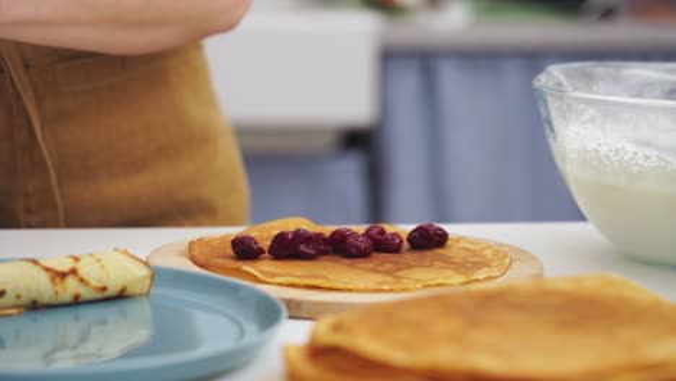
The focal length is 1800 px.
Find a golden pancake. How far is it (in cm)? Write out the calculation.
Pixel: (353, 270)
Edges: (191, 256), (506, 267)
Span in the image = √((506 - 191)² + (267 - 256)²) = 315 px
Physical span ≈ 20.7 cm
Distance from the camera = focal length · physical span / span in the image = 1800 · 20.7 / 315 = 118.3 cm
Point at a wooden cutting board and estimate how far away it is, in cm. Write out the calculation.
Pixel: (344, 299)
Edges: (148, 259), (540, 276)
Span in the image = √((540 - 148)² + (276 - 259)²) = 392 px
Physical span ≈ 24.2 cm
Distance from the camera = focal length · physical span / span in the image = 1800 · 24.2 / 392 = 111.1 cm
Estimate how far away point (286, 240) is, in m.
1.202
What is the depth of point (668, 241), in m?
1.258
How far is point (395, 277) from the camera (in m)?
1.155
